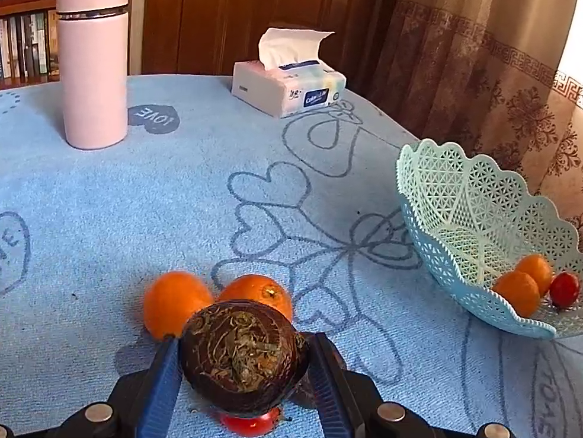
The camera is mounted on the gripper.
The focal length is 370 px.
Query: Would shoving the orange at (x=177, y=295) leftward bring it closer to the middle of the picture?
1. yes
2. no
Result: 2
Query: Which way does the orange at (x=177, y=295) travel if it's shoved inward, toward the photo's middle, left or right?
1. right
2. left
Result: 1
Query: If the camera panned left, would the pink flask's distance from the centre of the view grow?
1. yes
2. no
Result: 2
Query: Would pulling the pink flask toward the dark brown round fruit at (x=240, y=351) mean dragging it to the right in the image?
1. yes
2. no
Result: 1
